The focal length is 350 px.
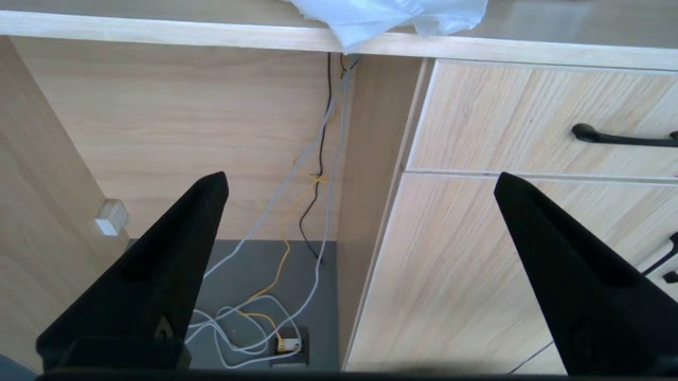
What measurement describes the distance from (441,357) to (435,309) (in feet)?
0.84

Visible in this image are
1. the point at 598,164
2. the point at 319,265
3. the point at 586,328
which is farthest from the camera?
the point at 319,265

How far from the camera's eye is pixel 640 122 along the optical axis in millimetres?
337

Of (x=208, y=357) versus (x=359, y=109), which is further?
(x=208, y=357)

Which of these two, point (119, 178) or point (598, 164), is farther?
point (119, 178)

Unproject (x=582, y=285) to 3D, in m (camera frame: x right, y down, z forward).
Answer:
(0.058, 0.021, 0.088)

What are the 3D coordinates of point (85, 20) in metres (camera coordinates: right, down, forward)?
(-0.183, -0.126, 0.251)

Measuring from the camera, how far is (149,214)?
1.16m

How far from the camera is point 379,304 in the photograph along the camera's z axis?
608 millimetres

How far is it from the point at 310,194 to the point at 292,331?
418mm

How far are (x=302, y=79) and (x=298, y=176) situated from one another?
305 millimetres

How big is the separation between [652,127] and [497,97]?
0.16m

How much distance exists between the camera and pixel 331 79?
2.721 feet

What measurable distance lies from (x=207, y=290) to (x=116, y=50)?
0.72 meters

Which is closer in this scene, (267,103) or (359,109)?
(359,109)

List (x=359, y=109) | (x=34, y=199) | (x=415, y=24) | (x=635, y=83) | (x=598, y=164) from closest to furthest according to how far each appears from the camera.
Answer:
(x=415, y=24)
(x=635, y=83)
(x=598, y=164)
(x=359, y=109)
(x=34, y=199)

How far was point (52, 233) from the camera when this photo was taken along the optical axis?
0.88 meters

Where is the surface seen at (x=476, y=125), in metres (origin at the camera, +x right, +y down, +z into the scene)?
(0.124, -0.067, 0.332)

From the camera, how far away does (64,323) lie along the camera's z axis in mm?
70

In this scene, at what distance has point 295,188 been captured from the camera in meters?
1.09

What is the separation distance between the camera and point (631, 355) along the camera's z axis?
0.241 ft

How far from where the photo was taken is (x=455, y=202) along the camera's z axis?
413 mm

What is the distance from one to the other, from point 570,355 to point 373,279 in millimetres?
457
